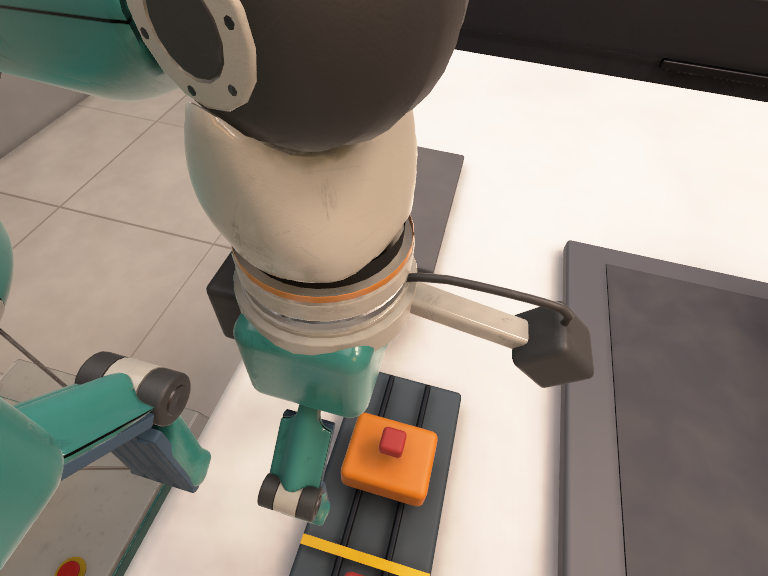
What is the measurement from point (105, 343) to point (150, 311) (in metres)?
0.144

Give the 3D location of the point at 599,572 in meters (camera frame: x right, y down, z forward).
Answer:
(0.143, 0.189, 0.299)

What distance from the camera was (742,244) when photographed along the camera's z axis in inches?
21.32

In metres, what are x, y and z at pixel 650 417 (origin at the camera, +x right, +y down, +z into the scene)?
(0.219, 0.106, 0.369)

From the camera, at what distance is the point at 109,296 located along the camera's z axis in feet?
4.492

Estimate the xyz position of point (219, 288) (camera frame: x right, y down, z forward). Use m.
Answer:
(-0.065, 0.000, 0.177)

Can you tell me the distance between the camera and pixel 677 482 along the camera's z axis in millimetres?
337

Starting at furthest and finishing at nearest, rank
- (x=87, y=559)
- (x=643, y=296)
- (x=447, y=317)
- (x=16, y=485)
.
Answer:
1. (x=87, y=559)
2. (x=643, y=296)
3. (x=447, y=317)
4. (x=16, y=485)

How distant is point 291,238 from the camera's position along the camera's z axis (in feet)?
0.365

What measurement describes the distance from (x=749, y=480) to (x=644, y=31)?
58.32 inches

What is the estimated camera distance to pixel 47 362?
4.002ft

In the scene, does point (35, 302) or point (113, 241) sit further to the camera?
point (113, 241)

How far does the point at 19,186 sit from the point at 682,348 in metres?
2.095

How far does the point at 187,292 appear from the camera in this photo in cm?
139.4

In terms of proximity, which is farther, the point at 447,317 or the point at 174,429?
the point at 447,317

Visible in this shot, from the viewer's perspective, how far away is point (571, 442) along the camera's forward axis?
35.4cm

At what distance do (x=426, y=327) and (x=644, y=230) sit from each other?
316 millimetres

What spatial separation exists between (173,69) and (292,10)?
0.031m

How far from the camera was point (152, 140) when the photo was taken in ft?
6.194

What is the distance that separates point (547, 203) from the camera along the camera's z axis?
572 millimetres

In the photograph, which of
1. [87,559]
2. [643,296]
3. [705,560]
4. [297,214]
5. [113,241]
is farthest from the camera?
[113,241]

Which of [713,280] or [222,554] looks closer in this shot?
[222,554]

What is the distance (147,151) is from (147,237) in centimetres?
51.8
